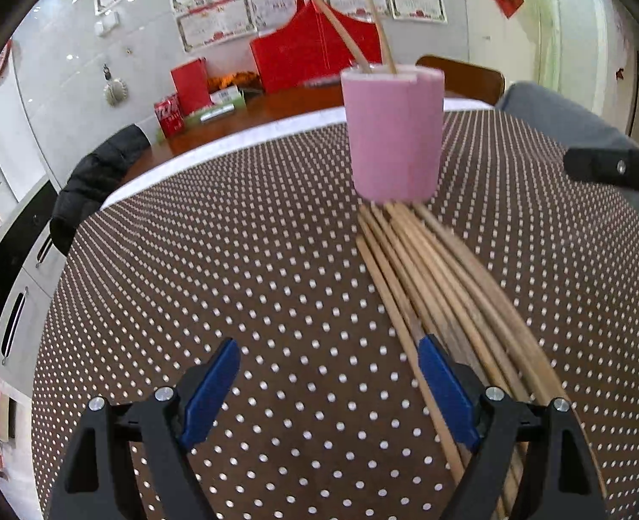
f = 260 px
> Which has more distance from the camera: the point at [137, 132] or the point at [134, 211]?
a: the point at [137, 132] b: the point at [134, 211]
a
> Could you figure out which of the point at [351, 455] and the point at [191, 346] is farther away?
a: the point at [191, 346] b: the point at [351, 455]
a
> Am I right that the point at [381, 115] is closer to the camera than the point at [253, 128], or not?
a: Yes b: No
a
